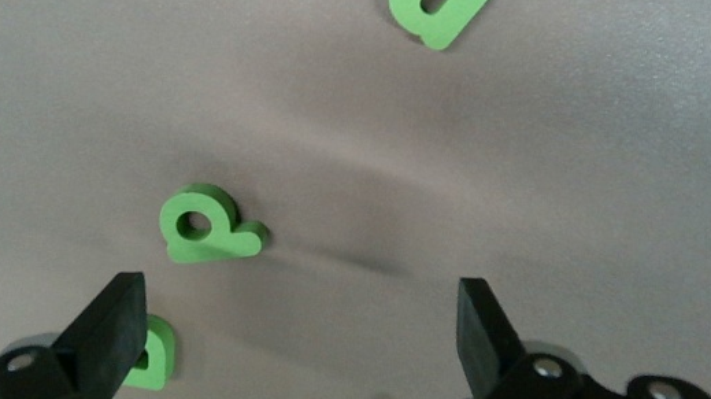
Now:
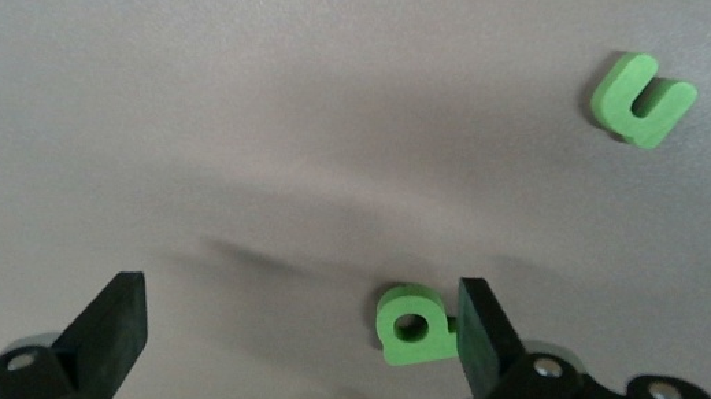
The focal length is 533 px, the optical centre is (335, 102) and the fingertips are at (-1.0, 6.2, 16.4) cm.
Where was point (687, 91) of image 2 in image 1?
out of view
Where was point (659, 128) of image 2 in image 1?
[450, 26]
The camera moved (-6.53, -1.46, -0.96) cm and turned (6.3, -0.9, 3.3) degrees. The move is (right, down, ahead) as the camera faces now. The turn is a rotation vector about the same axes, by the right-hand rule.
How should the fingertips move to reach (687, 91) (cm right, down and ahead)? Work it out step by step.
Same point in image 1: out of view, so can't triangulate
Depth by eye ≈ 16.0 cm
Right of the camera = (x - centre x) · depth / focal length = (687 - 335) · 16.0 / 533 = 10.6 cm
Down from the camera = (y - centre y) · depth / focal length = (91 - 102) · 16.0 / 533 = -0.3 cm
From the fingertips = (right, down, depth) - fingertips = (10.6, -0.3, 16.0) - (-1.0, 6.2, 16.4) = (11.6, -6.5, -0.4) cm
Between the fingers? no
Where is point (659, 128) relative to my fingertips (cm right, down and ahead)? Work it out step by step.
Same point in image 1: (450, 26)
Lens distortion: small
Corrected for the turn = (450, 26) rotated by (-6.3, 0.9, -3.3) degrees = (455, 78)
Shift in x = 455 - 659 = -204 px
Pixels from centre = 455 - 335 = 120 px
Depth = (focal length · move right - pixels from centre · move ahead) / shift = (533 · (-6.53) - 120 · (-0.96)) / (-204) = (-3480.49 - (-115.2)) / (-204) = -3365.29 / (-204) = 16.5 cm
Right of the camera = (x - centre x) · depth / focal length = (659 - 335) · 16.5 / 533 = 10.0 cm
Down from the camera = (y - centre y) · depth / focal length = (128 - 102) · 16.5 / 533 = 0.8 cm
From the fingertips = (right, down, depth) - fingertips = (10.0, 0.8, 16.5) - (-1.0, 6.2, 16.4) = (11.0, -5.4, 0.1) cm
Between the fingers? no
